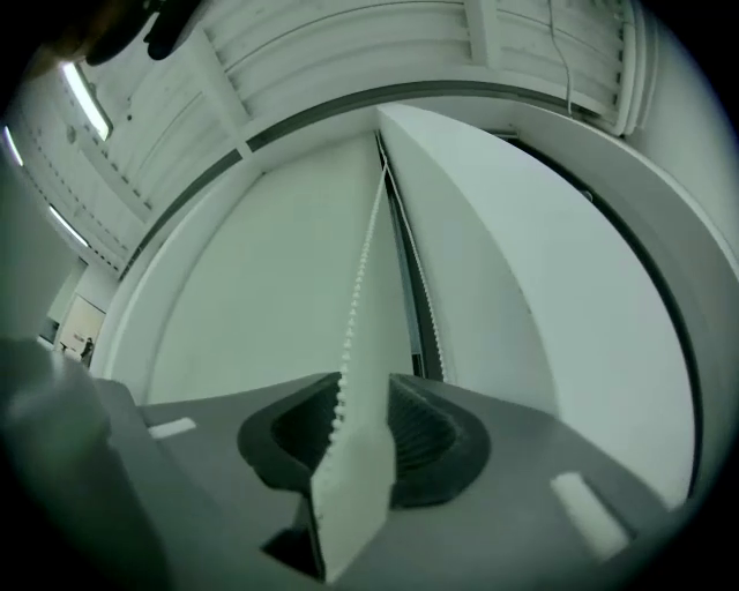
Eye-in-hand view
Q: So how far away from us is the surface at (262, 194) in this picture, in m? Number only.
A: 0.616
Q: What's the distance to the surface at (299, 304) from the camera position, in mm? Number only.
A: 248
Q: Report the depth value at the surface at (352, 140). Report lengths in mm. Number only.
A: 735
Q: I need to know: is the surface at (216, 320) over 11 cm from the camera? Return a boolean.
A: True
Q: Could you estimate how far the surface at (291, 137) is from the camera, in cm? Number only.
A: 76.0
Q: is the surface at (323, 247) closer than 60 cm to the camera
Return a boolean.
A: True
